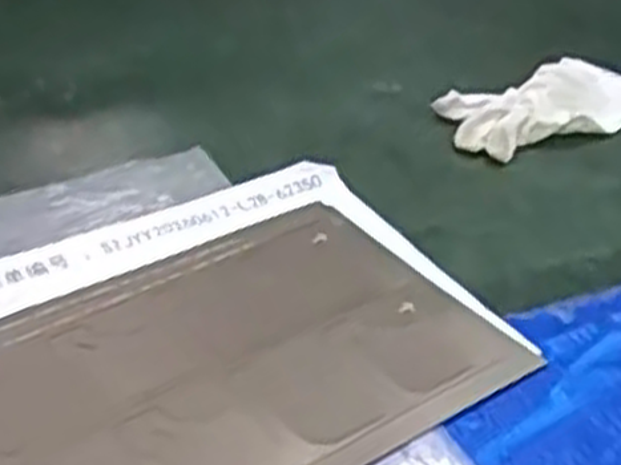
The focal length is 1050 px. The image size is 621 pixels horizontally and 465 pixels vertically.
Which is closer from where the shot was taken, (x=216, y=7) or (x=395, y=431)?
(x=395, y=431)

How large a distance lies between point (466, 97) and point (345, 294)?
23.7 centimetres

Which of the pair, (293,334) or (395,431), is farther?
(293,334)

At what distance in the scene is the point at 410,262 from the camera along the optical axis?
63.7 cm

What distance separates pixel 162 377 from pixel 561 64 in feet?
1.469

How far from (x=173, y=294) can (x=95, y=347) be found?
2.43 inches

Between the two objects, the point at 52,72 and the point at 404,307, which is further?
the point at 52,72

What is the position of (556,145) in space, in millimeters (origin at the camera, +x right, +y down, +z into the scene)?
(170, -61, 748)

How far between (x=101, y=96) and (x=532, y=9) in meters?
0.424

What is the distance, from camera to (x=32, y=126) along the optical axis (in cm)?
73.6

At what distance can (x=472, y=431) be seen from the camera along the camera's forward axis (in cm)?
52.5

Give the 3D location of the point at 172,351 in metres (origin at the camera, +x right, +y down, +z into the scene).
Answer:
(-0.074, 0.064, 0.562)

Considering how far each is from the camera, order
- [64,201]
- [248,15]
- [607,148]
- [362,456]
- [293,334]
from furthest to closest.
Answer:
[248,15] → [607,148] → [64,201] → [293,334] → [362,456]

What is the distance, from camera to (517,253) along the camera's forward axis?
653 millimetres

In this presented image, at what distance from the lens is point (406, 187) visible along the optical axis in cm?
70.3

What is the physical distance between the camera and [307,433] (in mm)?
511

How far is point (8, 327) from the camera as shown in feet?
1.817

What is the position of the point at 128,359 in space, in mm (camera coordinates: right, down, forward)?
(-97, 68, 554)

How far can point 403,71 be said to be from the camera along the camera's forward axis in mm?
851

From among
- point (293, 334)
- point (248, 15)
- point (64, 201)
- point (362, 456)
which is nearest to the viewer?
point (362, 456)

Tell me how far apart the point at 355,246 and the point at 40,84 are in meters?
0.288

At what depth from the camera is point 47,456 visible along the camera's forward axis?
486mm

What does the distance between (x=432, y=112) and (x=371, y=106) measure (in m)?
0.045
